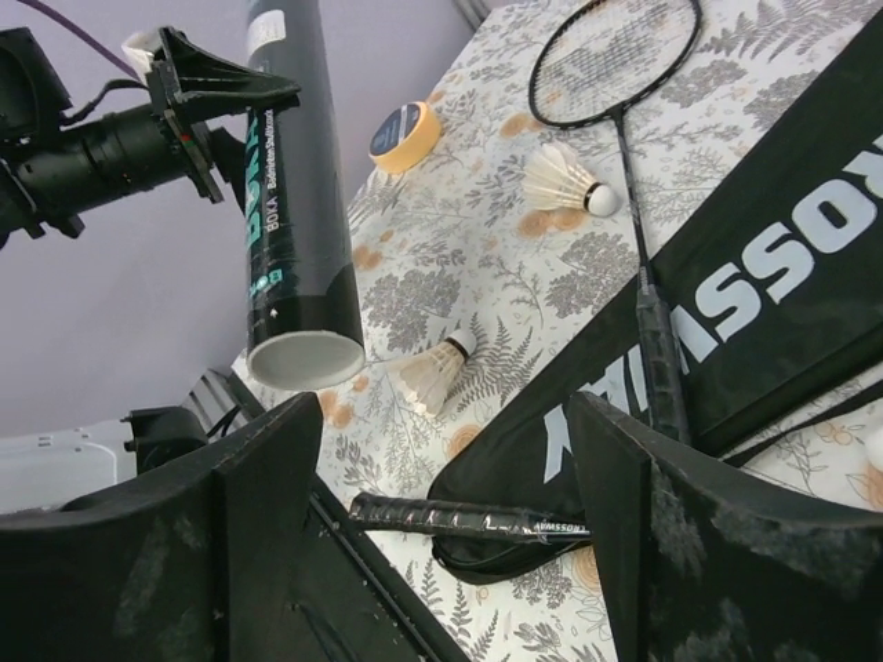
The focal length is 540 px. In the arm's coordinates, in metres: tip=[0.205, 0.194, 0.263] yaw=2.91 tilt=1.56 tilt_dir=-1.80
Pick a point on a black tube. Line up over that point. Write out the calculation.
Black tube: at (305, 323)
Where the gripper would land: (700, 593)
Error right in the picture: about -0.111 m
Error up in the picture: about 0.109 m
Picture right, in the arm's axes = (cos(yaw), sin(yaw)) = (cos(2.91), sin(2.91)) = (-0.973, 0.230)
Picture up, in the arm's axes = (-sin(yaw), cos(yaw)) = (-0.230, -0.973)
Move = error right * picture right + error up * picture up = -0.111 * (-0.973, 0.230) + 0.109 * (-0.230, -0.973) = (0.083, -0.132) m
Goal = tip + move = (0.205, 0.194) + (0.083, -0.132) = (0.288, 0.062) m
Distance to move = sqrt(0.083^2 + (-0.132)^2) = 0.156 m
Lined up before the move (within 0.02 m)? 0.156 >= 0.02, so no
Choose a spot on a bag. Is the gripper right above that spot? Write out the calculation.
Bag: at (770, 283)
Where the gripper would land: (700, 593)
Error right in the picture: about 0.103 m
Error up in the picture: about 0.177 m
Picture right, in the arm's axes = (cos(yaw), sin(yaw)) = (cos(2.91), sin(2.91)) = (-0.973, 0.230)
Picture up, in the arm's axes = (-sin(yaw), cos(yaw)) = (-0.230, -0.973)
Move = error right * picture right + error up * picture up = 0.103 * (-0.973, 0.230) + 0.177 * (-0.230, -0.973) = (-0.141, -0.149) m
Goal = tip + move = (0.205, 0.194) + (-0.141, -0.149) = (0.064, 0.045) m
Distance to move = sqrt((-0.141)^2 + (-0.149)^2) = 0.205 m
Lined up (within 0.02 m)? 0.205 >= 0.02, so no
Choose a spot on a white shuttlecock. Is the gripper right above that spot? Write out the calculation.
White shuttlecock: at (559, 182)
Where the gripper would land: (700, 593)
Error right in the picture: about -0.009 m
Error up in the picture: about 0.344 m
Picture right, in the arm's axes = (cos(yaw), sin(yaw)) = (cos(2.91), sin(2.91)) = (-0.973, 0.230)
Picture up, in the arm's axes = (-sin(yaw), cos(yaw)) = (-0.230, -0.973)
Move = error right * picture right + error up * picture up = -0.009 * (-0.973, 0.230) + 0.344 * (-0.230, -0.973) = (-0.070, -0.337) m
Goal = tip + move = (0.205, 0.194) + (-0.070, -0.337) = (0.135, -0.143) m
Distance to move = sqrt((-0.070)^2 + (-0.337)^2) = 0.344 m
Lined up (within 0.02 m)? 0.344 >= 0.02, so no
